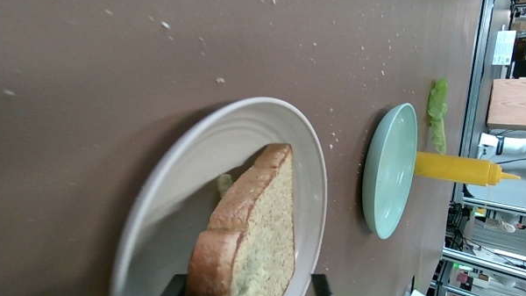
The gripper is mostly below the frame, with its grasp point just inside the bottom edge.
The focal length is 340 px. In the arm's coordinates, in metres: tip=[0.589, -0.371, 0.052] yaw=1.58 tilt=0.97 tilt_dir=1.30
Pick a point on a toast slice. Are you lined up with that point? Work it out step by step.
Toast slice: pixel (240, 271)
Where the gripper would land if lowered straight down: (247, 289)
Gap right in the image ≈ -0.007 m
Gap up in the image ≈ 0.014 m
Image right, in the arm's axes = (cos(yaw), sin(yaw)) = (cos(1.58), sin(1.58)) = (-0.009, 1.000)
Image up, in the arm's axes = (-sin(yaw), cos(yaw)) = (-1.000, -0.009)
Move = gap right * image right + gap up * image up = -0.007 * (-0.009, 1.000) + 0.014 * (-1.000, -0.009) = (-0.014, -0.007) m
Goal = tip + move = (0.589, -0.371) + (-0.014, -0.007) = (0.575, -0.378) m
Distance to move = sqrt((-0.014)^2 + (-0.007)^2) = 0.016 m
Lined up (within 0.02 m)? 0.016 < 0.02, so yes
